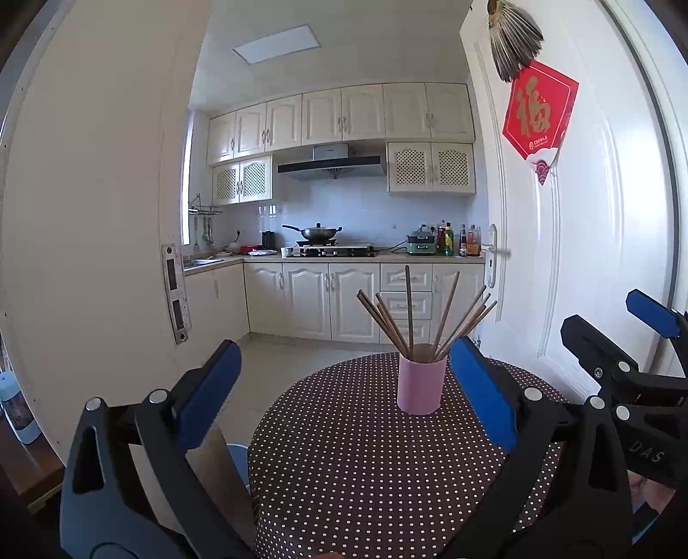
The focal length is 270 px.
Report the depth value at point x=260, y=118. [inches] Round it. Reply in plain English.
Looking through the camera, point x=260, y=118 is about 85 in away.

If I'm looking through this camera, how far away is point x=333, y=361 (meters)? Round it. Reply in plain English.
Point x=333, y=361 has a depth from the camera of 1.90 m.

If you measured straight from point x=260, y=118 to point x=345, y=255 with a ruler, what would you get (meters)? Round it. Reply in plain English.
From point x=260, y=118 to point x=345, y=255 it is 1.54 m.

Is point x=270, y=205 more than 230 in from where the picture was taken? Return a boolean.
False

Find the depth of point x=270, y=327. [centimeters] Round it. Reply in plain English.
Seen from the camera, point x=270, y=327 lies at a depth of 227 cm.

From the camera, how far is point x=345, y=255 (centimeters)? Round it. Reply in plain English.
From the lens, point x=345, y=255 is about 218 cm away.

